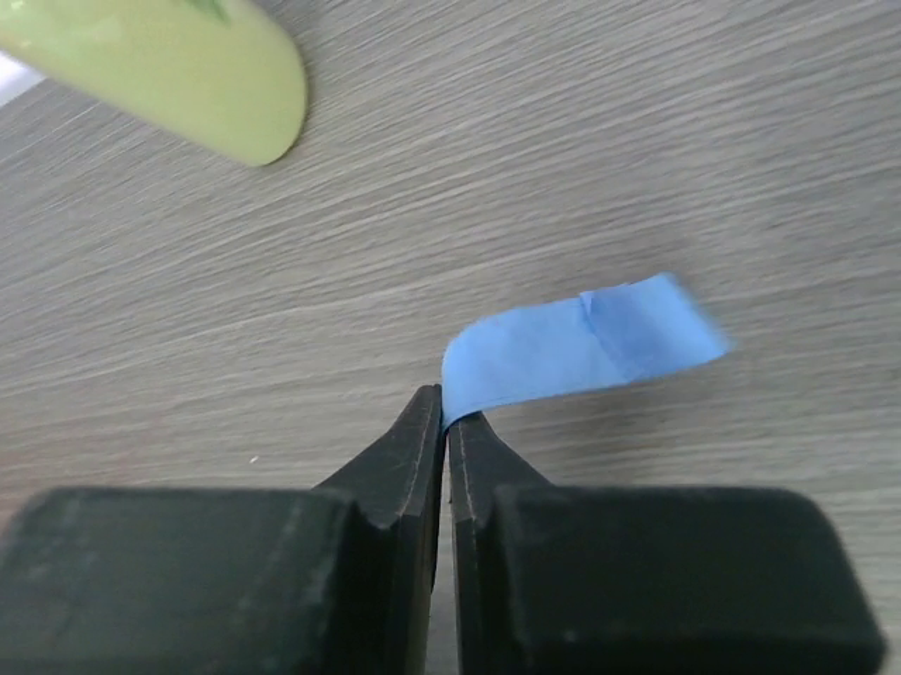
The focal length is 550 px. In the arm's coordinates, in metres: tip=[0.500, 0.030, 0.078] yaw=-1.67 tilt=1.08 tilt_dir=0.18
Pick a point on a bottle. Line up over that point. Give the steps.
Bottle: pixel (183, 63)
Going straight down, the gripper lands at: (519, 406)
Offset right in the picture ≈ -0.102 m
Offset up in the picture ≈ 0.124 m
Picture right, in the arm's axes = (cos(yaw), sin(yaw)) = (cos(-1.67), sin(-1.67)) = (-0.099, -0.995)
Picture up, in the arm's axes = (-sin(yaw), cos(yaw)) = (0.995, -0.099)
Move = offset right · picture right + offset up · picture up = -0.102 · (-0.099, -0.995) + 0.124 · (0.995, -0.099) = (0.133, 0.089) m
New position = tip + move = (0.500, 0.030) + (0.133, 0.089) = (0.633, 0.119) m
Length of the move = √(0.133² + 0.089²) = 0.160 m
Lined up before moving (within 0.02 m)? 0.160 ≥ 0.02, so no
